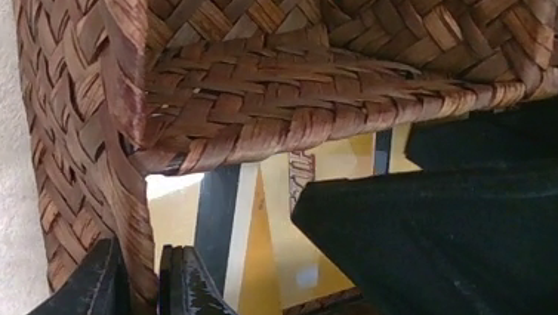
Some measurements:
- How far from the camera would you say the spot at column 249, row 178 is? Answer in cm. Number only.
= 20
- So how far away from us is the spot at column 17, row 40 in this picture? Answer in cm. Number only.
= 15
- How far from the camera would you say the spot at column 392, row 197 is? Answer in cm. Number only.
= 16
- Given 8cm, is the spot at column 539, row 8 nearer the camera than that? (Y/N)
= N
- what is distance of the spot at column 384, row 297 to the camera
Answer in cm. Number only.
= 17
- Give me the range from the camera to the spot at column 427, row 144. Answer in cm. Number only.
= 22
